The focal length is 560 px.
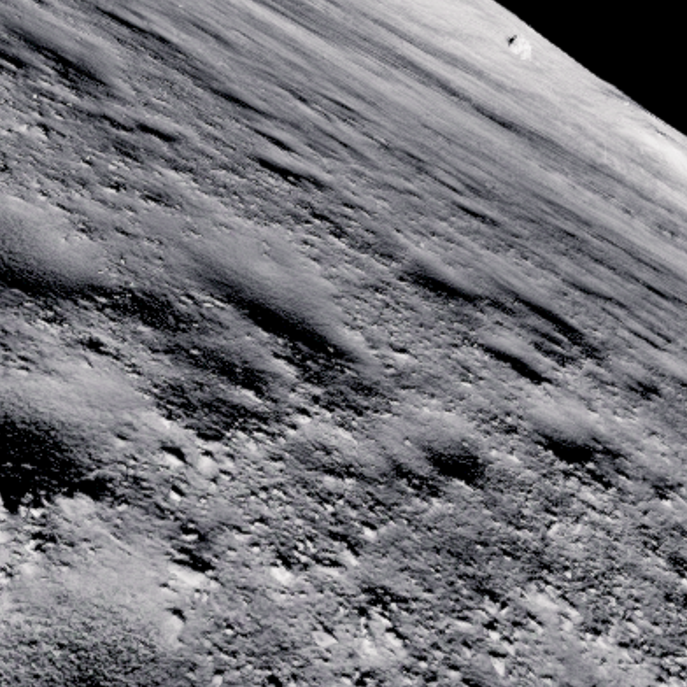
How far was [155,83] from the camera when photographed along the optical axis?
653cm

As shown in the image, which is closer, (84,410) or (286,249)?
(84,410)

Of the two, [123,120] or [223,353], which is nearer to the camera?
[223,353]

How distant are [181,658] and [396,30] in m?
59.4

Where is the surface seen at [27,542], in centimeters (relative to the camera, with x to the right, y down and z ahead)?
(-102, 64, 175)

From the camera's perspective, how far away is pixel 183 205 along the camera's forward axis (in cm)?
434

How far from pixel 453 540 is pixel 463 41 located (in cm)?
8006

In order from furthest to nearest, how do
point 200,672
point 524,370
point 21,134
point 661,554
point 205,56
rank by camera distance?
point 205,56, point 524,370, point 21,134, point 661,554, point 200,672

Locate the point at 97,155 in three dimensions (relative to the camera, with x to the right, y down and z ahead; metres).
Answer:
(-1.90, -1.44, 4.32)

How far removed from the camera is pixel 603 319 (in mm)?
7837

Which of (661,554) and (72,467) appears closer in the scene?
(72,467)

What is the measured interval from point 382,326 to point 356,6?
58.5m

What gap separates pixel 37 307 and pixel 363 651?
2110 millimetres

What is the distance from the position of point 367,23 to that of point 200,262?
1796 inches

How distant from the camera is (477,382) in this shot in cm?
436

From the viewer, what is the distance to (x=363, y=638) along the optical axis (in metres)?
2.08

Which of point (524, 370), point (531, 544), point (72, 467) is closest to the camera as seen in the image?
point (72, 467)

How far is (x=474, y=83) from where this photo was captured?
47.7 meters

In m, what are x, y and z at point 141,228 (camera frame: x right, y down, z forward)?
(-1.36, -0.76, 3.75)

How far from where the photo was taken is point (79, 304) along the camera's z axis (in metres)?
2.82

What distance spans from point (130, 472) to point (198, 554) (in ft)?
1.41

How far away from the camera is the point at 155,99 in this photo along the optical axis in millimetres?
6080

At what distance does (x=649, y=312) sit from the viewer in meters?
9.69
